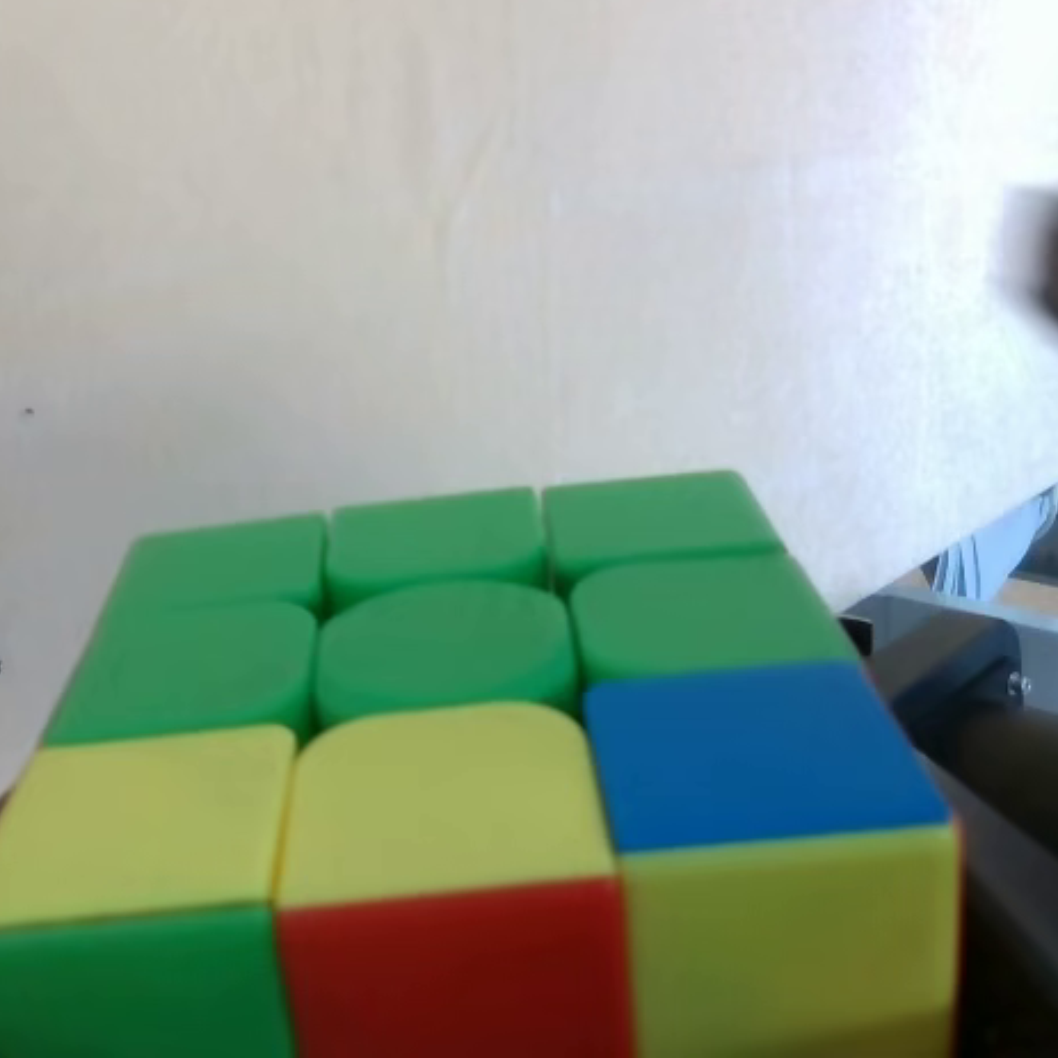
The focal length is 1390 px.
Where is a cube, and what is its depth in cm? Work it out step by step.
Pixel: (389, 544)
Opposite edges: (328, 560), (541, 534)
Apparent size = √((541 − 328)² + (560 − 534)²) = 215 px
True size ≈ 1.8 cm
Depth = focal length × true size / apparent size = 1390 × 1.8 / 215 = 11.6 cm
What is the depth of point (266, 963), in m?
0.08
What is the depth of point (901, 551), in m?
0.58
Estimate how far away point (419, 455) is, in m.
0.41
